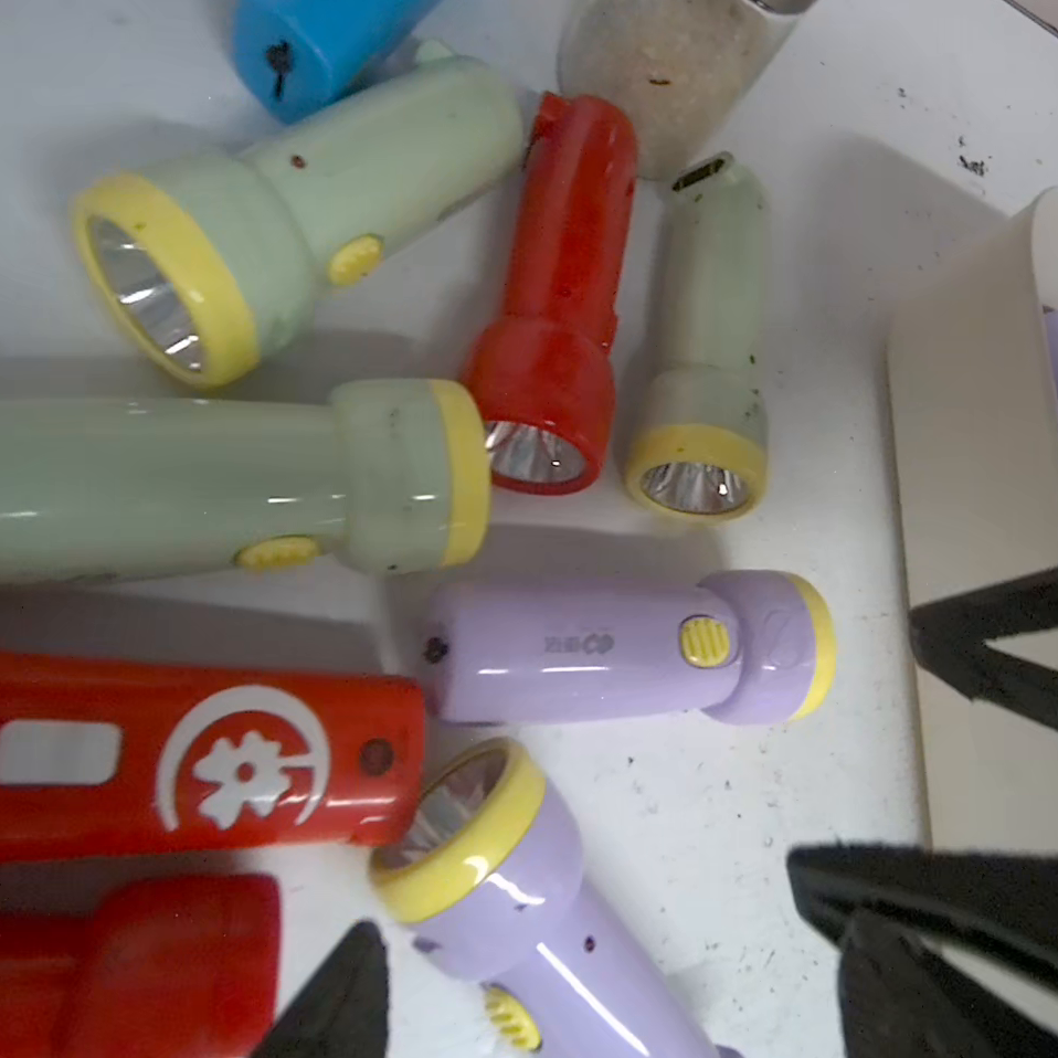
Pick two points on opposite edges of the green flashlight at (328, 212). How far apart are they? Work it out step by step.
Real span ≈ 12.2 cm
Edges: (108, 306), (525, 129)
Span in the image = √((525 - 108)² + (306 - 129)²) = 453 px
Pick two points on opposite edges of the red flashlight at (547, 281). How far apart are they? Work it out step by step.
Real span ≈ 11.8 cm
Edges: (528, 491), (565, 100)
Span in the image = √((565 - 528)² + (491 - 100)²) = 393 px
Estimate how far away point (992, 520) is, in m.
0.284
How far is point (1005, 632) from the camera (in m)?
0.157
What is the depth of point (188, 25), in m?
0.208
